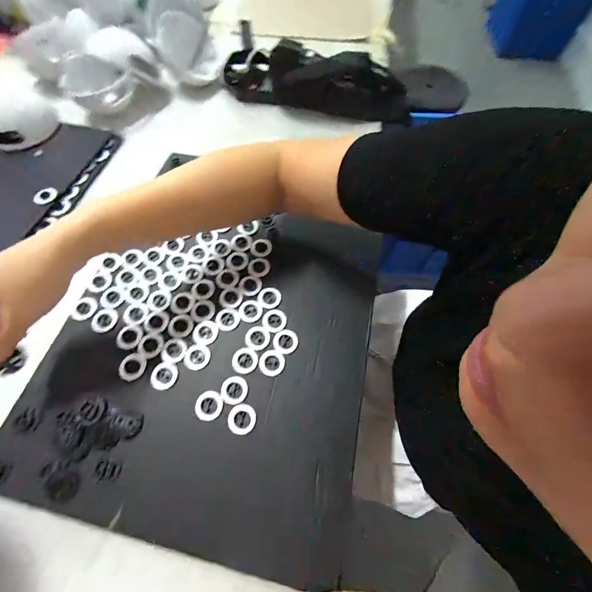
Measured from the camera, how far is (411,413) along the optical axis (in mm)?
434

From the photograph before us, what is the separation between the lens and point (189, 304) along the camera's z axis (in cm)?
36.9

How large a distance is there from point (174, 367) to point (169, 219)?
165 millimetres

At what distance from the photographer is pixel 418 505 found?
0.451m

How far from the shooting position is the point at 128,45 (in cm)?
48.0

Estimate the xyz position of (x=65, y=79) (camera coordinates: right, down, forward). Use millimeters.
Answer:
(-393, -367, 495)

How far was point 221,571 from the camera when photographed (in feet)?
0.867

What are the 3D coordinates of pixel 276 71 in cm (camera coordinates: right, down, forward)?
(-3.7, -41.5, 54.0)

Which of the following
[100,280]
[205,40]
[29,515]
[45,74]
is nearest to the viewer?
[29,515]

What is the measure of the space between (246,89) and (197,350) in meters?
0.519

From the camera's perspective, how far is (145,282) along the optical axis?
1.244 ft

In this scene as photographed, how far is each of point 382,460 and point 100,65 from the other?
78.6 centimetres

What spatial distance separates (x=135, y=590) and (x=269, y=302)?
0.945ft

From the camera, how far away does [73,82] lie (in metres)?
0.499

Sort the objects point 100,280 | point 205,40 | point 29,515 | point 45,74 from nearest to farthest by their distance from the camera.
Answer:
point 29,515 → point 100,280 → point 45,74 → point 205,40

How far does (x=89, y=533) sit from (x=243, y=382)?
0.620ft

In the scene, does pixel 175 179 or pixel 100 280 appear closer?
pixel 175 179

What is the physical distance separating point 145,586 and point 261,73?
0.744 meters

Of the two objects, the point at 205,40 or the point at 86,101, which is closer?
the point at 86,101

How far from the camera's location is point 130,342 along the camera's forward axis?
344mm

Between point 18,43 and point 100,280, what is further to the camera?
point 18,43

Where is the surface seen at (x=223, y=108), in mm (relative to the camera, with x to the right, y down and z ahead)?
(-143, -367, 571)

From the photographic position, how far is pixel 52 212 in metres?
0.422
